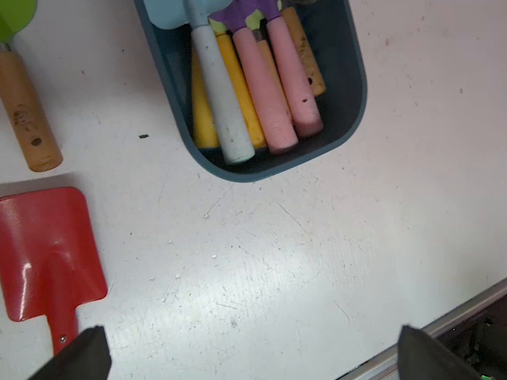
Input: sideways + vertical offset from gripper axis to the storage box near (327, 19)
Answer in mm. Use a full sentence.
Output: To line the gripper up with the storage box near (327, 19) in its own frame, it should move 69 mm to the right and 76 mm up.
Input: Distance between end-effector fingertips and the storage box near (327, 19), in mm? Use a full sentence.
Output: From the end effector fingertips to the storage box near (327, 19) it is 263 mm.
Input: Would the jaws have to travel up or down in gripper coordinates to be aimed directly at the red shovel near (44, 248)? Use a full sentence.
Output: In the gripper's own frame, the vertical direction toward the red shovel near (44, 248) is down.
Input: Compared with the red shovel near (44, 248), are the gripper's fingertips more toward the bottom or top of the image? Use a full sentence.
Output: The gripper's fingertips are closer to the bottom edge than the red shovel near (44, 248).
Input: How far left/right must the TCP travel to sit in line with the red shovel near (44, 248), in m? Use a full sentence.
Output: Seen from the wrist camera, the red shovel near (44, 248) is offset from the fingertips by 0.154 m to the left.
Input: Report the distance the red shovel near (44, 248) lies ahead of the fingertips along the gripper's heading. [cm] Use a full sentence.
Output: The forward offset of the red shovel near (44, 248) from the gripper's fingertips along the gripper's axis is 12.0 cm.
